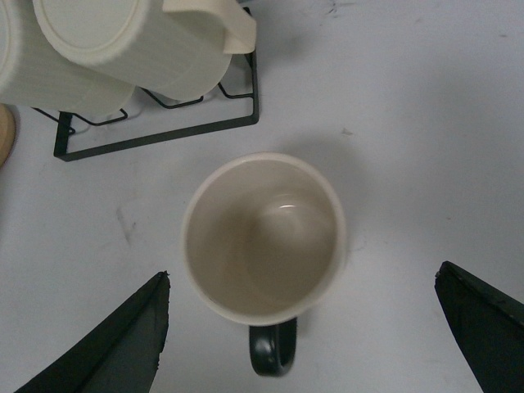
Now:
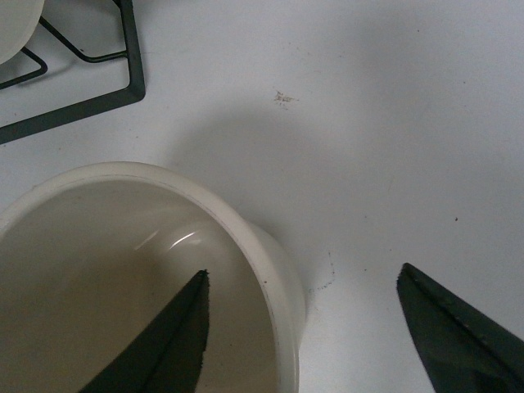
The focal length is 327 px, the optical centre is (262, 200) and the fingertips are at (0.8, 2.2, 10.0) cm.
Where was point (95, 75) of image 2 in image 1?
[229, 106]
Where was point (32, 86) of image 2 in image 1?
[188, 108]
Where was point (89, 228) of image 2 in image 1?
[238, 187]
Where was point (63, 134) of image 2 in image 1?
[203, 139]
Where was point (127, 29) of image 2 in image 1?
[254, 79]
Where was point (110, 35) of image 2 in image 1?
[240, 82]
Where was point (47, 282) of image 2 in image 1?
[214, 211]
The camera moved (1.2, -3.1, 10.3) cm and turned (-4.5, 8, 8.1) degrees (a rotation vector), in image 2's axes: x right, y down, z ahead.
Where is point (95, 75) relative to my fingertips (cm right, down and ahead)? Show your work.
Same point in image 1: (229, 106)
Lens distortion: small
Without the rotation = (229, 106) rotated by (4.5, -8, -8.1) degrees = (165, 84)
Disparity in x = 165 − 95 = 70 px
Pixels from centre = 165 − 262 = -97 px
Depth = (focal length × move right − pixels from centre × move ahead) ÷ disparity = (327 × 1.2 − (-97) × 10.3) ÷ 70 = (392.4 − (-999.1)) ÷ 70 = 1391.5 ÷ 70 = 19.9 cm
Right of the camera ≈ -10.3 cm
Down from the camera ≈ -7.7 cm
Offset = (right, down, depth) − fingertips = (-10.3, -7.7, 19.9) − (0.8, 2.2, 10.0) = (-11.1, -9.9, 9.9) cm
Between the fingers? no
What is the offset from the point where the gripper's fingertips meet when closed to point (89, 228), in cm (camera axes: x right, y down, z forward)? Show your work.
Same point in image 1: (238, 187)
Lens distortion: small
Without the rotation = (238, 187) rotated by (4.5, -8, -8.1) degrees = (188, 168)
Disparity in x = 188 − 89 = 99 px
Pixels from centre = 188 − 262 = -74 px
Depth = (focal length × move right − pixels from centre × move ahead) ÷ disparity = (327 × 1.2 − (-74) × 10.3) ÷ 99 = (392.4 − (-762.2)) ÷ 99 = 1154.6 ÷ 99 = 11.7 cm
Right of the camera = (x − centre x) × depth ÷ focal length = (89 − 262) × 11.7 ÷ 327 = -6.2 cm
Down from the camera = (y − centre y) × depth ÷ focal length = (228 − 200) × 11.7 ÷ 327 = 1.0 cm
Offset = (right, down, depth) − fingertips = (-6.2, 1.0, 11.7) − (0.8, 2.2, 10.0) = (-7.0, -1.2, 1.7) cm
Between the fingers? no
